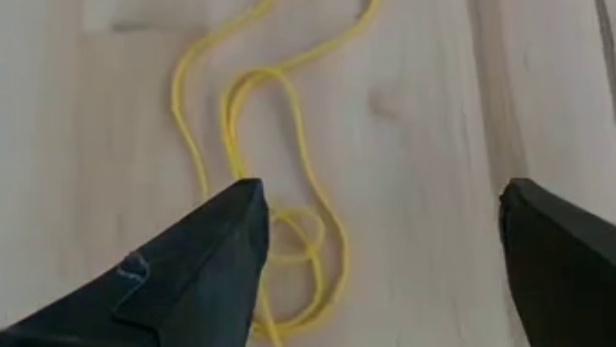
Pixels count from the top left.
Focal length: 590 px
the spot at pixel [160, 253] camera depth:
77 mm
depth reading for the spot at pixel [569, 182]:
188 mm
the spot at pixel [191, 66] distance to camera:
197 mm
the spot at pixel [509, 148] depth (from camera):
189 mm
